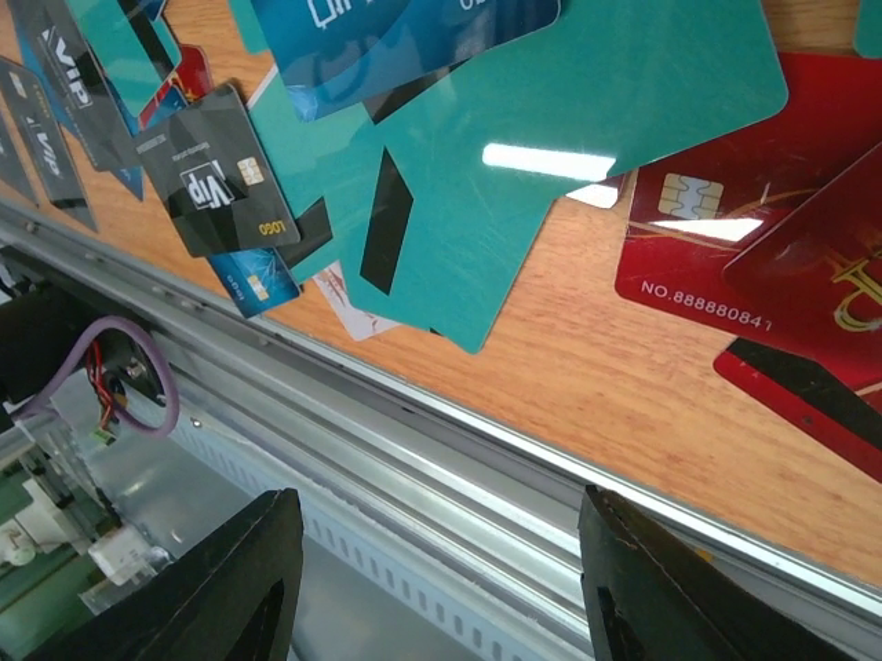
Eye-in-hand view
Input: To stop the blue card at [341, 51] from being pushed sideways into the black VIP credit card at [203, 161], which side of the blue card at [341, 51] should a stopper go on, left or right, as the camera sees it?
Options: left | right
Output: left
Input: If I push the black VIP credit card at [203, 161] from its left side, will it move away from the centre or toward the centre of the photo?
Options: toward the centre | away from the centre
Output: toward the centre
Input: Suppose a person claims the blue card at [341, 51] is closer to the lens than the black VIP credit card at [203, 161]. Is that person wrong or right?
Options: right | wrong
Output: right
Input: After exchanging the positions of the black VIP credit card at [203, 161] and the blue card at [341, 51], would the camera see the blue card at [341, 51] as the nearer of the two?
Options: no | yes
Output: no
